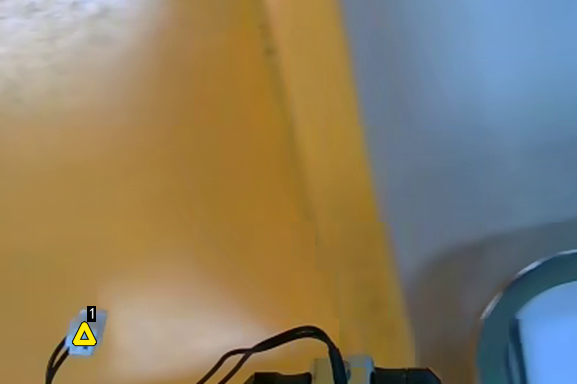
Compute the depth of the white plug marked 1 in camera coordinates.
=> It's roughly 225 mm from the lens.
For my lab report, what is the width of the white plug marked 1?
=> Around 13 mm, I'd say.
